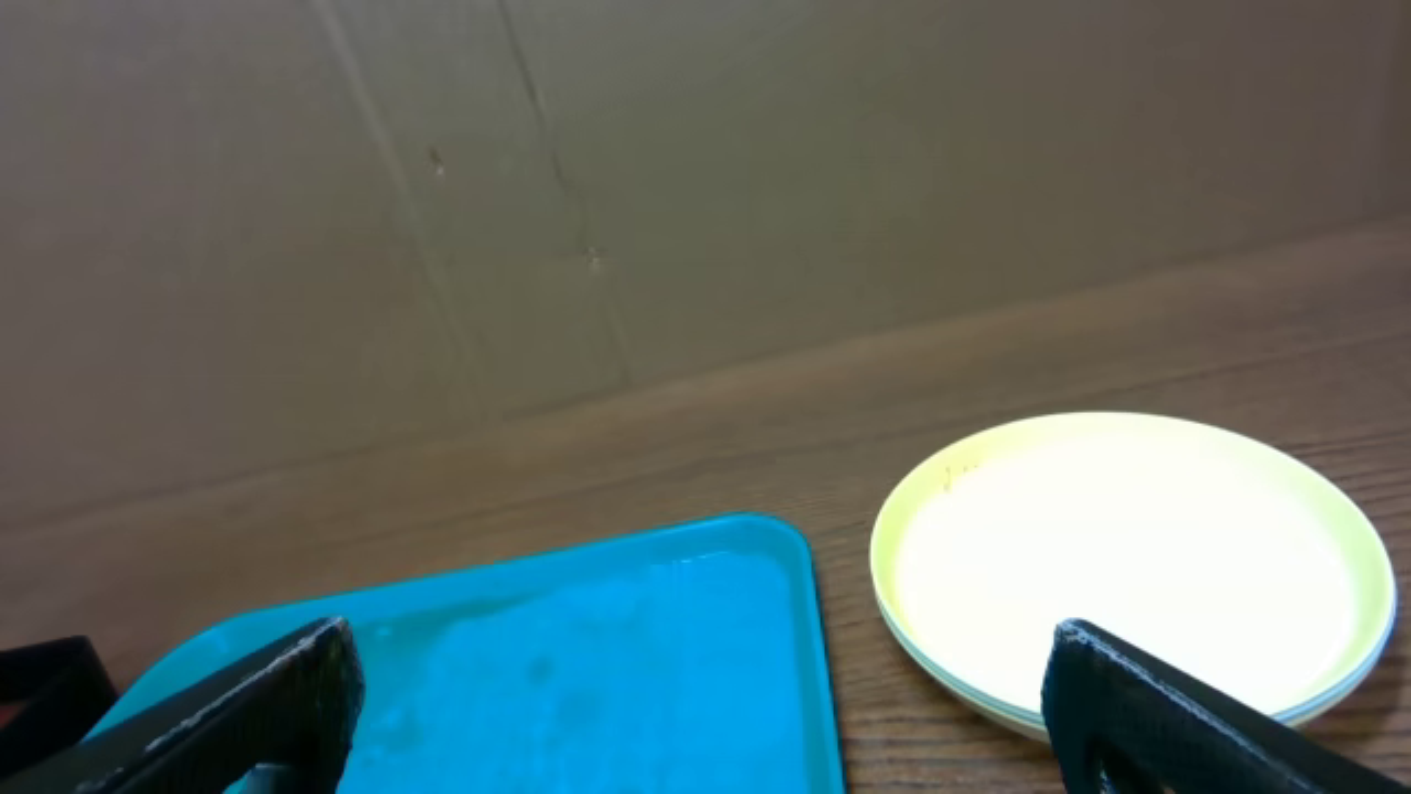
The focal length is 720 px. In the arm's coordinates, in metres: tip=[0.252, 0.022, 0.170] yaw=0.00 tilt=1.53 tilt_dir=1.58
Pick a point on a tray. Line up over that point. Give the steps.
Tray: at (552, 660)
Where the gripper would land: below the picture
Gap right in the picture ≈ -0.131 m
Gap up in the picture ≈ 0.193 m
Picture right, in the arm's axes = (cos(yaw), sin(yaw)) = (cos(0.00), sin(0.00)) = (1.000, 0.000)
Picture up, in the arm's axes = (-sin(yaw), cos(yaw)) = (0.000, 1.000)
Move = gap right × picture right + gap up × picture up = -0.131 × (1.000, 0.000) + 0.193 × (0.000, 1.000) = (-0.131, 0.193) m
New position = tip + move = (0.252, 0.022) + (-0.131, 0.193) = (0.121, 0.215) m
Distance to move = √((-0.131)² + 0.193²) = 0.233 m
Lined up already (within 0.02 m)? 0.233 ≥ 0.02, so no
